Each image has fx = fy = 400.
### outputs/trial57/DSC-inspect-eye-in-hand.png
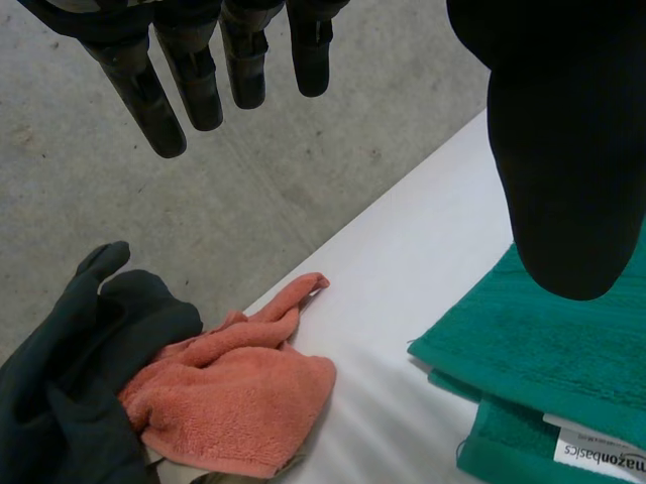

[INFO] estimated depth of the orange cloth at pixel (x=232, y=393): 28.3 centimeters.
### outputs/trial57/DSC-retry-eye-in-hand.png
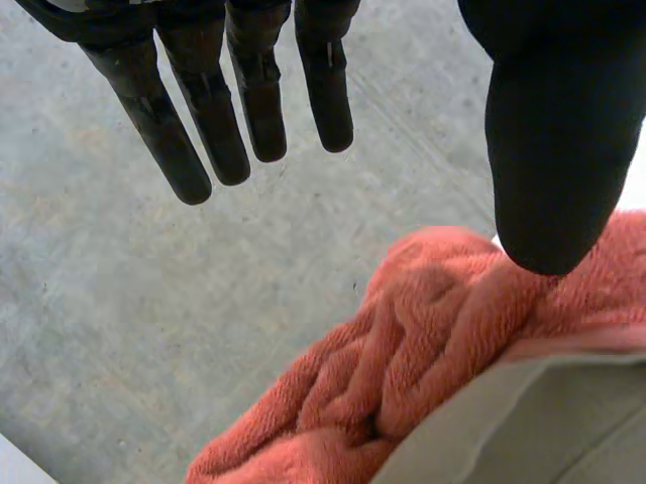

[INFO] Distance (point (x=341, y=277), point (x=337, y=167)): 14.1 centimeters.
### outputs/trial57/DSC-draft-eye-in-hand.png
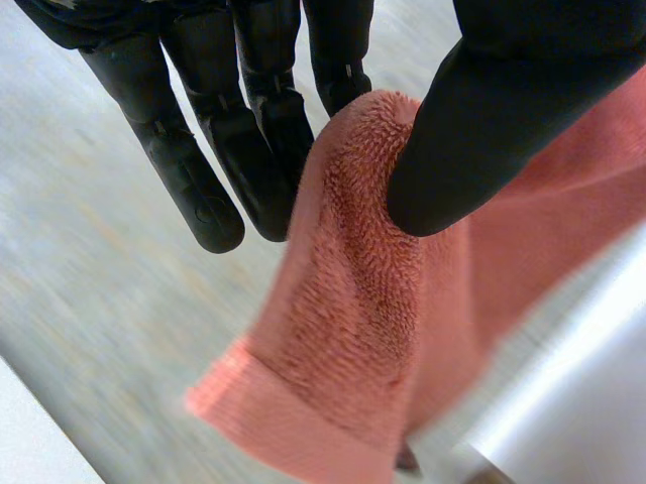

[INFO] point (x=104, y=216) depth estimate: 60.8 centimeters.
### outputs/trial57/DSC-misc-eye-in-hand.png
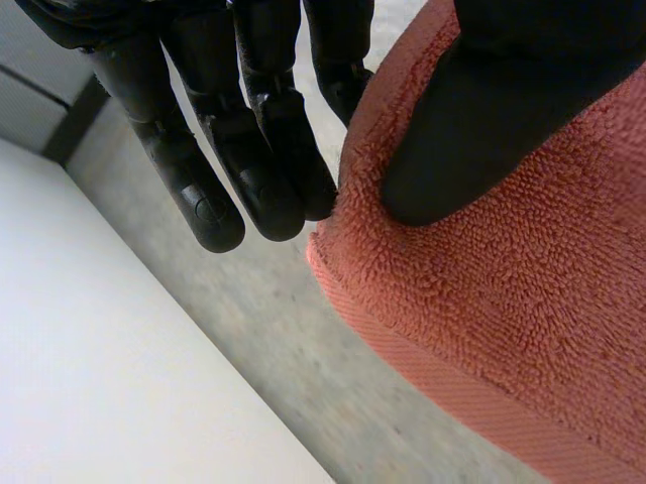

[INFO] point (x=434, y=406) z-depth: 51.3 centimeters.
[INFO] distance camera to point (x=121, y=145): 105.9 centimeters.
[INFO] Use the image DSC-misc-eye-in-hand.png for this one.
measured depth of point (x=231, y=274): 74.6 centimeters.
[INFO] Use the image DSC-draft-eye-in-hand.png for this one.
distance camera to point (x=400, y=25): 67.5 centimeters.
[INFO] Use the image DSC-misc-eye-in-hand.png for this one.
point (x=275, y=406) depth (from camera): 61.8 centimeters.
